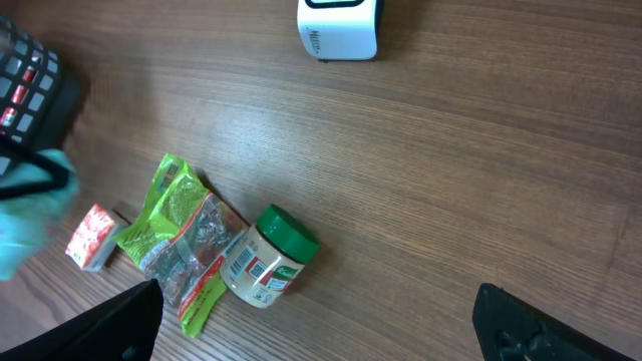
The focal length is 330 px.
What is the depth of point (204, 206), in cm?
38.6
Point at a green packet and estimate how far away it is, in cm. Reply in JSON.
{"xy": [179, 240], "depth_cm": 38.3}
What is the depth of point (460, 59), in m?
0.357
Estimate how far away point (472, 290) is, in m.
0.295
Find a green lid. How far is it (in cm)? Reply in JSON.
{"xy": [288, 235], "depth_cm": 29.7}
